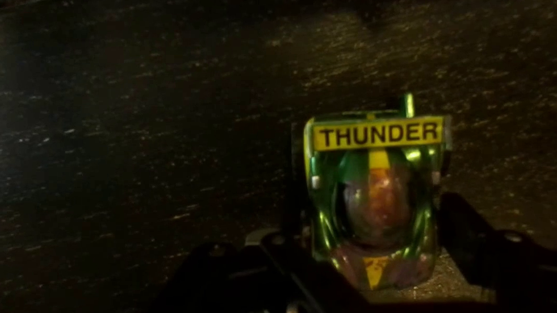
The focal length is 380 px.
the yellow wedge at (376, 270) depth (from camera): 15 centimetres
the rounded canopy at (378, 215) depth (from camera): 15 centimetres
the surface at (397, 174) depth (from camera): 14 centimetres
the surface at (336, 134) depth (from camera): 15 centimetres
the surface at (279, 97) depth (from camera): 18 centimetres
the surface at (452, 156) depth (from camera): 18 centimetres
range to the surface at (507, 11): 17 centimetres
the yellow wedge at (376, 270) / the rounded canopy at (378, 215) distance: 2 centimetres
